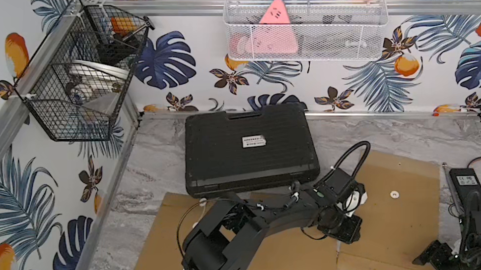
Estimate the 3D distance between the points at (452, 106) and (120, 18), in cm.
106.8
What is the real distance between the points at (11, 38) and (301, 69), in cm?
71.7
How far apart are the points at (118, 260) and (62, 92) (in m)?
0.422
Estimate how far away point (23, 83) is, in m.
0.744
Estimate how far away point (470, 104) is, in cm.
127.0
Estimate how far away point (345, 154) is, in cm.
81.0
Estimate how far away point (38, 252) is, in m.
0.809
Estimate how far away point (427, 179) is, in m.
1.084
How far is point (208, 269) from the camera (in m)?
0.550
